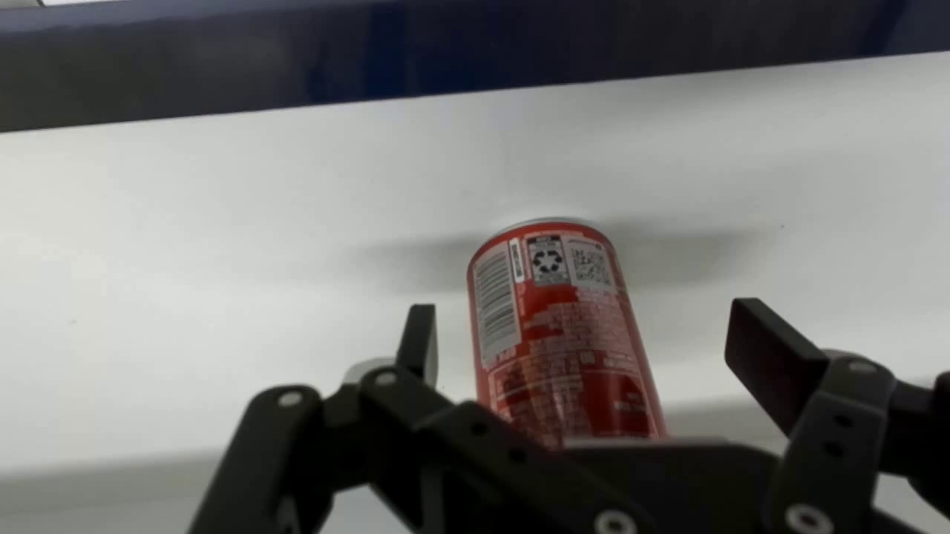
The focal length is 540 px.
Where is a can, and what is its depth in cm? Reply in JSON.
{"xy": [579, 331], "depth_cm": 16.2}
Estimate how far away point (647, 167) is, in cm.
17.5
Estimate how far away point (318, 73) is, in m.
0.150
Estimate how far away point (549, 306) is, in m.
0.168
